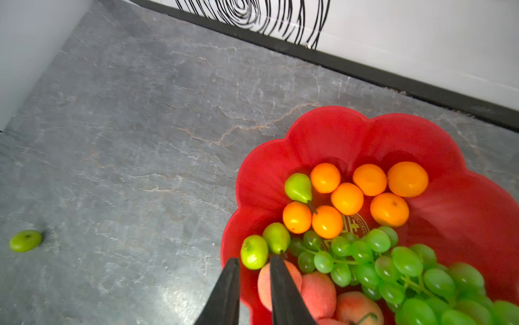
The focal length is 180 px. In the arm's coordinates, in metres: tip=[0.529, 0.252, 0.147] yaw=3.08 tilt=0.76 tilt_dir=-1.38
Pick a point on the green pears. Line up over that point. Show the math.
Green pears: at (276, 237)
Spot straight below the gripper: (274, 239)
Gap right in the image ≈ 0.002 m
Gap up in the image ≈ 0.001 m
Image right, in the arm's axes = (cos(yaw), sin(yaw)) = (cos(3.08), sin(3.08)) = (-0.998, 0.062)
Image up, in the arm's axes = (-sin(yaw), cos(yaw)) = (-0.062, -0.998)
Move = gap right · image right + gap up · image up = 0.002 · (-0.998, 0.062) + 0.001 · (-0.062, -0.998) = (-0.002, -0.001) m
New position = tip + move = (0.529, 0.252) + (-0.002, -0.001) = (0.527, 0.251) m
Distance to move = √((-0.002)² + (-0.001)²) = 0.002 m
Lined up before the move (within 0.02 m)? 0.002 < 0.02, so yes
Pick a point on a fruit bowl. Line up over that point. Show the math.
Fruit bowl: at (253, 168)
Spot straight below the gripper: (274, 239)
Gap right in the image ≈ -0.021 m
Gap up in the image ≈ 0.070 m
Image right, in the arm's axes = (cos(yaw), sin(yaw)) = (cos(3.08), sin(3.08)) = (-0.998, 0.062)
Image up, in the arm's axes = (-sin(yaw), cos(yaw)) = (-0.062, -0.998)
Move = gap right · image right + gap up · image up = -0.021 · (-0.998, 0.062) + 0.070 · (-0.062, -0.998) = (0.017, -0.071) m
New position = tip + move = (0.529, 0.252) + (0.017, -0.071) = (0.546, 0.181) m
Distance to move = √(0.017² + (-0.071)²) = 0.073 m
Lined up before the move (within 0.02 m)? 0.073 ≥ 0.02, so no
